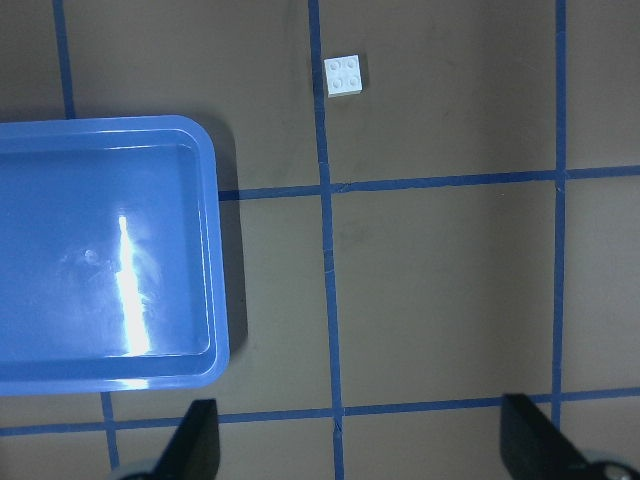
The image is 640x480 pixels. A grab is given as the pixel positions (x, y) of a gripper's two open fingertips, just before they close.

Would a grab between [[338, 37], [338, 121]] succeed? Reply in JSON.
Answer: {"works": true}

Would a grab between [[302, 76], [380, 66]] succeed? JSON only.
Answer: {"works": true}

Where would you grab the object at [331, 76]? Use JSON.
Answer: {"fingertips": [[315, 82], [369, 74]]}

